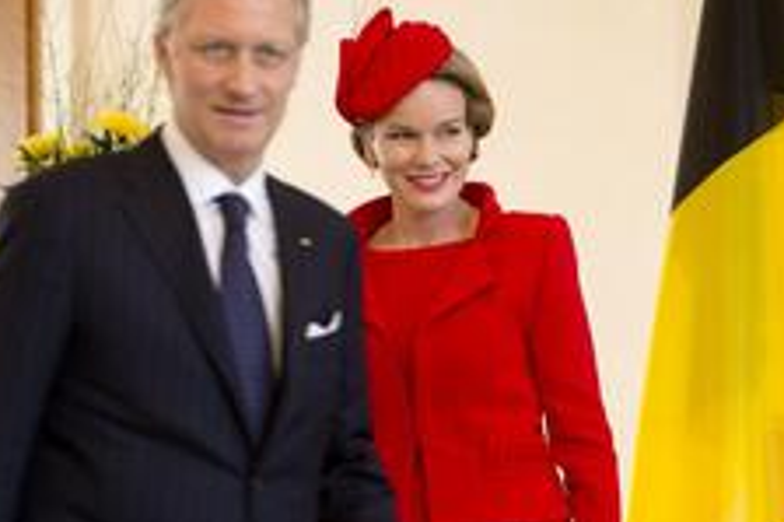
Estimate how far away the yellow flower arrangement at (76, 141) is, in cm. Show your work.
Edge pixels: (17, 157), (149, 122)
True span: about 26.4 cm
Span in pixels = sqrt((149 - 17)^2 + (157 - 122)^2) = 137 px
Focal length: about 3030 px
Depth = focal length * true span / span in pixels = 3030 * 26.4 / 137 = 583.9 cm
